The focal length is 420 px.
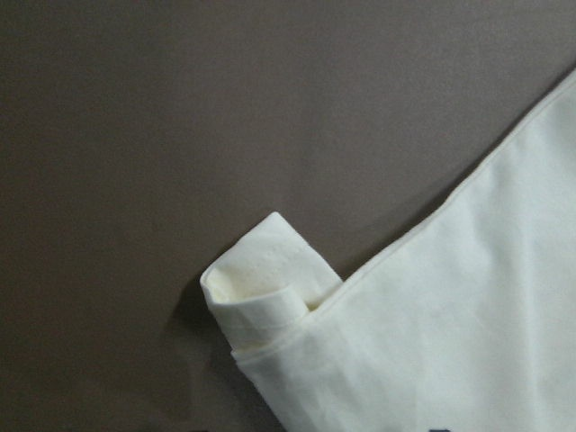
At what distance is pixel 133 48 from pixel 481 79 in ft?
0.49

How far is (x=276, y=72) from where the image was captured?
0.563 feet

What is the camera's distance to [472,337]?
0.18m

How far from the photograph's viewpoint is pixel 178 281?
16.2cm

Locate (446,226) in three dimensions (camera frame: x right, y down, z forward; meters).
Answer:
(0.068, 0.003, 0.180)

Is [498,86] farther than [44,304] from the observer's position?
Yes

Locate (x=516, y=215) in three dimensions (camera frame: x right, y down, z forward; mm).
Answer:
(102, -1, 188)

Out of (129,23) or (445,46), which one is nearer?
(129,23)

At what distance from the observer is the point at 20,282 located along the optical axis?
15.2 cm

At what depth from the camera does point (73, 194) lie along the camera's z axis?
156 millimetres

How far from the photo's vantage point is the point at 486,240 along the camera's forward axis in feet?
0.60

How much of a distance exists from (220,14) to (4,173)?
4.01 inches

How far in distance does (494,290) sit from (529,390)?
0.05 m

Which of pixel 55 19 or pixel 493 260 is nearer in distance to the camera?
pixel 55 19

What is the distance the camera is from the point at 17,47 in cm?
15.4

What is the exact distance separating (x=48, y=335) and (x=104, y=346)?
0.02m

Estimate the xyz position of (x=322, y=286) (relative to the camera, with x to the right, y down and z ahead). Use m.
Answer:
(0.013, 0.027, 0.164)

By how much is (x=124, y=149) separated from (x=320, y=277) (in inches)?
3.55

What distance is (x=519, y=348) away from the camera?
186 mm

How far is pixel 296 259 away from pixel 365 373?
53 mm

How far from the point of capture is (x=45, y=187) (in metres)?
0.15
